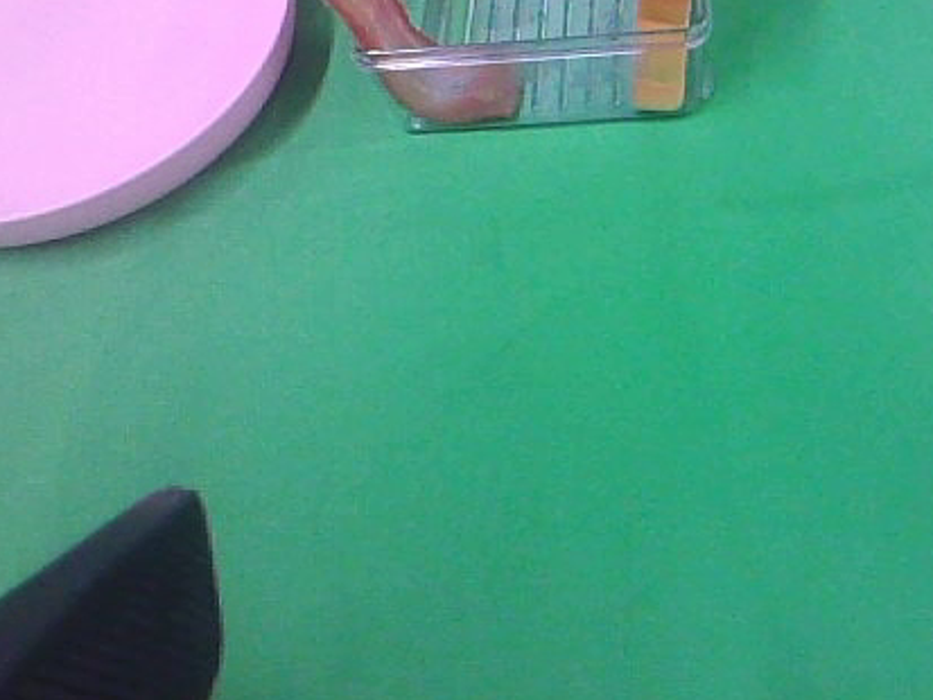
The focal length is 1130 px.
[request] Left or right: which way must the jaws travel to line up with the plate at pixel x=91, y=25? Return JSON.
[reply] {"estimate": "left"}
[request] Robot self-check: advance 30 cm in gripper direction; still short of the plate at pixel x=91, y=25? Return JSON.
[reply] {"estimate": true}
